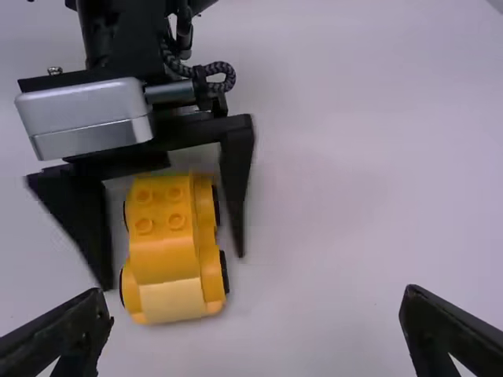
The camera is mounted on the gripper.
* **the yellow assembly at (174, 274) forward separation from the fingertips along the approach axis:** 5.4 cm
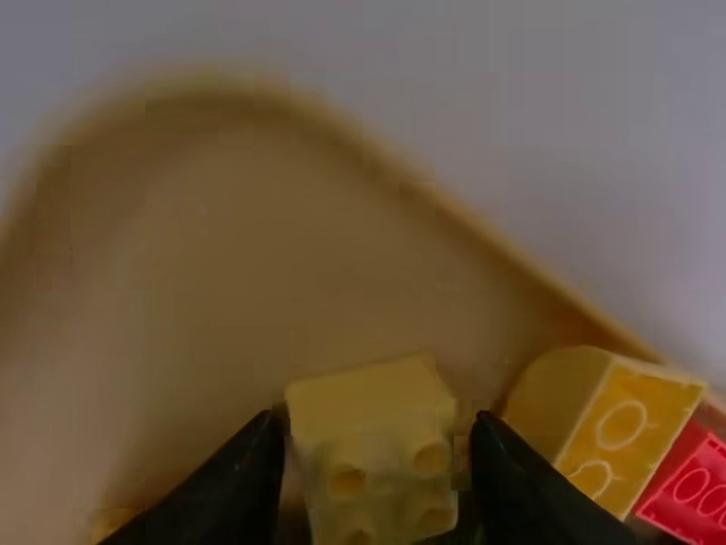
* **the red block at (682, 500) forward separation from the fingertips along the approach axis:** 2.2 cm
